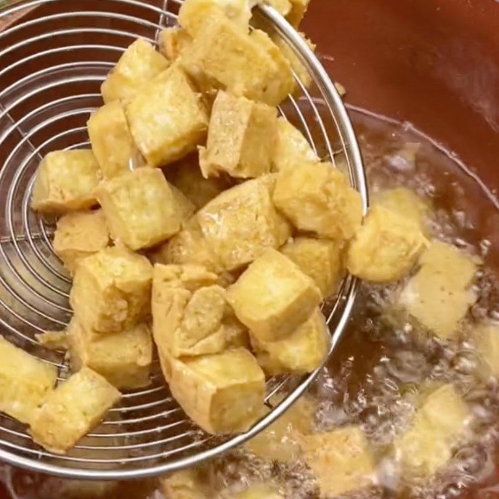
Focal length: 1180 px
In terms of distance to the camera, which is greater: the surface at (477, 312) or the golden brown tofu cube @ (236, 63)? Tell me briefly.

The surface at (477, 312), I'd say.

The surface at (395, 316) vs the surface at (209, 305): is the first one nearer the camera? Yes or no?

No

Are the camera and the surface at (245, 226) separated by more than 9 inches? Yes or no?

Yes

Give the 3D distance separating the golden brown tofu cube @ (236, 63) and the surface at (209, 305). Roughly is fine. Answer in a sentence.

They're about 3 inches apart.

